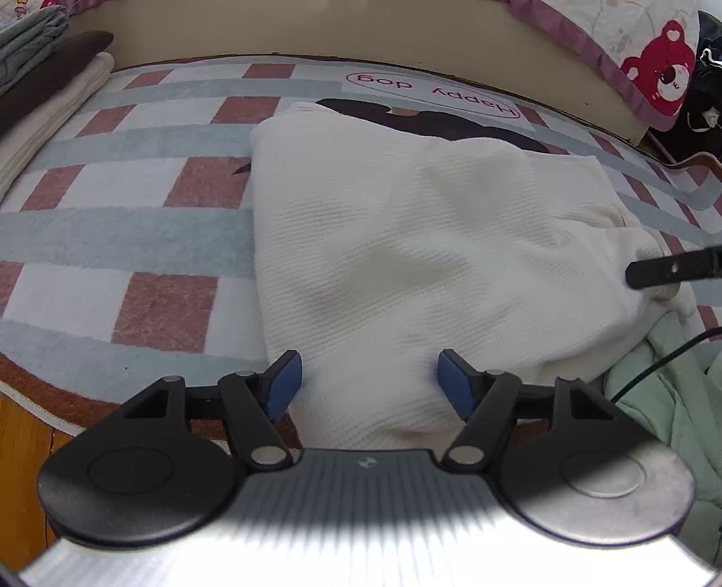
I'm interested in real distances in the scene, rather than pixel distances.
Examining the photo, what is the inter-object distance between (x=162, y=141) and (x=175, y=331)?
22.9 centimetres

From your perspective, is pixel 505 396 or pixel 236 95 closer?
pixel 505 396

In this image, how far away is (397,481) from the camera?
2.22 inches

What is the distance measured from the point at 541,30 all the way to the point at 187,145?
1.884 feet

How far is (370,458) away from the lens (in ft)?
0.206

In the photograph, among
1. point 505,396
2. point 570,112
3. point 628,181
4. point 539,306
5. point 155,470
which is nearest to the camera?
point 155,470

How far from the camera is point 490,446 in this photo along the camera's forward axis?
6.4 cm

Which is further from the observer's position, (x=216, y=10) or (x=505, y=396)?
(x=216, y=10)

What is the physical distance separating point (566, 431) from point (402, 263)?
0.411 ft

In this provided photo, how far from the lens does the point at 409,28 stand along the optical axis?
1.391ft

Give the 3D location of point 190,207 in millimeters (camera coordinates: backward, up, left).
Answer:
(-244, 62, 142)

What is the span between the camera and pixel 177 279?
8.15 inches

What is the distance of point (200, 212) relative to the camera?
24.2cm

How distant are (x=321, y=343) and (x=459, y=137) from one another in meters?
0.313

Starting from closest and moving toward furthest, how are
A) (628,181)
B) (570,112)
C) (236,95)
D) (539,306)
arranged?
1. (539,306)
2. (236,95)
3. (628,181)
4. (570,112)

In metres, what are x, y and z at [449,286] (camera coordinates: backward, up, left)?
(-0.178, -0.002, -0.046)

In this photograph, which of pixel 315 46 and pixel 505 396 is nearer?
pixel 505 396

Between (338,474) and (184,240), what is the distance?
223mm

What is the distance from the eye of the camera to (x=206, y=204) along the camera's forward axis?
248 mm

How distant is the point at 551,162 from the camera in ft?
1.135

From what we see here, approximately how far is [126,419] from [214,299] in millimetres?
148

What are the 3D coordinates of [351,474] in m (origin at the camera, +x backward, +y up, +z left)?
(-0.058, -0.037, 0.003)

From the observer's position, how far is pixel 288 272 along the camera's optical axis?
17.5 centimetres
